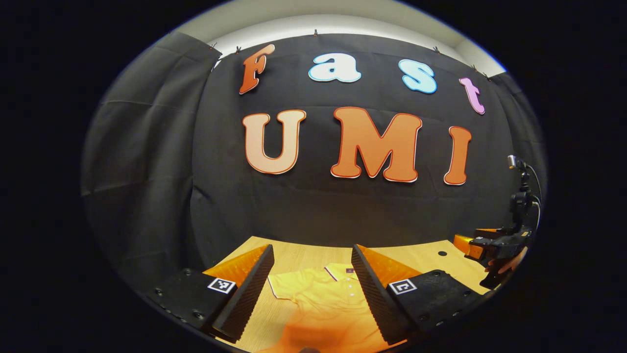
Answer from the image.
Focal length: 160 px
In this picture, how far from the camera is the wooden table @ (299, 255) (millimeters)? about 633 millimeters
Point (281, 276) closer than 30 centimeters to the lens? no
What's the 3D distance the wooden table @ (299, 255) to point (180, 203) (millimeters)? about 667 millimeters
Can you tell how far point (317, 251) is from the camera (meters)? about 0.675 meters
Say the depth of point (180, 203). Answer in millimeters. about 577 millimeters
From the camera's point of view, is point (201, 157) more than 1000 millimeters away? no
